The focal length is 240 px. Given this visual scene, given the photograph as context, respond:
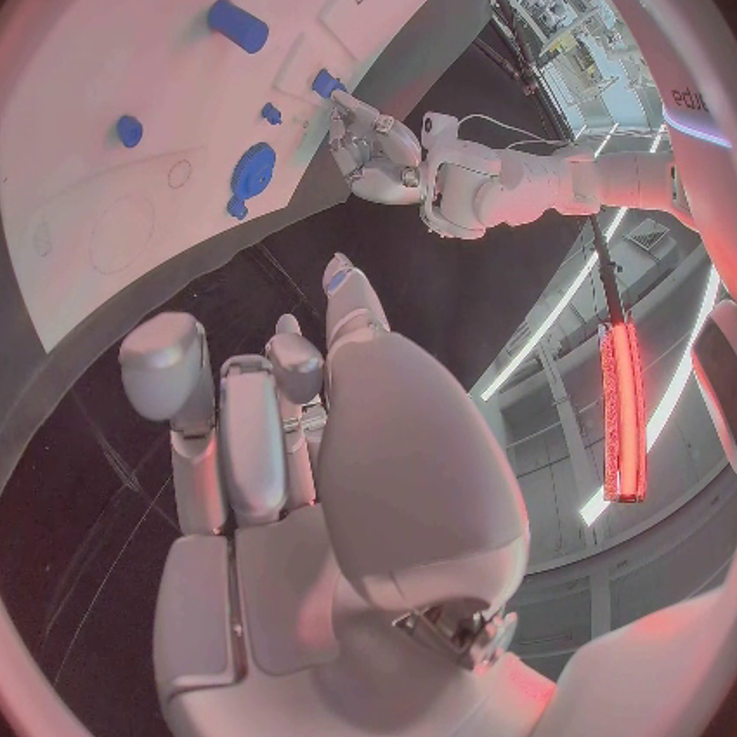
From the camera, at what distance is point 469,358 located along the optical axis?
1.206 m

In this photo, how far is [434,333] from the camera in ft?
3.821

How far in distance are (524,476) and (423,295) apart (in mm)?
2273

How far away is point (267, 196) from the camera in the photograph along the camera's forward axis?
300 mm

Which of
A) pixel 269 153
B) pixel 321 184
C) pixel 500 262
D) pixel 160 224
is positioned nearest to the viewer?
pixel 160 224

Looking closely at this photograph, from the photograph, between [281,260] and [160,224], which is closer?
[160,224]

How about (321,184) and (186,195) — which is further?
(321,184)

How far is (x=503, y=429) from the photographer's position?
2644 mm

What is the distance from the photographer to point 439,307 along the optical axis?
110.8 centimetres

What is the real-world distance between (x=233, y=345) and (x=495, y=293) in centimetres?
119.2

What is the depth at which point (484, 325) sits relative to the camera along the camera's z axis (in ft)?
3.702

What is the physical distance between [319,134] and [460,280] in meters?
0.923

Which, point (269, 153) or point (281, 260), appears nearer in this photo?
point (269, 153)

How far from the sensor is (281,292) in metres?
0.998

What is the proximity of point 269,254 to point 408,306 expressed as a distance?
27.15 inches

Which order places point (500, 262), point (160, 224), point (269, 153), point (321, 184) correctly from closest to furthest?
point (160, 224) < point (269, 153) < point (321, 184) < point (500, 262)

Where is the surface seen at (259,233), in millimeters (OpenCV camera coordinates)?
(-197, -197, 369)

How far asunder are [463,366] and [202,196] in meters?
1.267

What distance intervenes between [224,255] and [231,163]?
15.7 cm

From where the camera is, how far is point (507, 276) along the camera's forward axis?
1028 millimetres

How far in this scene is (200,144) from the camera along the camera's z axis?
128mm

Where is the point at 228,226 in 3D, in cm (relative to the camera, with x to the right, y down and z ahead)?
(-18.9, -15.4, 25.9)

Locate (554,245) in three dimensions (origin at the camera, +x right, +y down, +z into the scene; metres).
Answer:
(1.001, -0.516, 0.963)
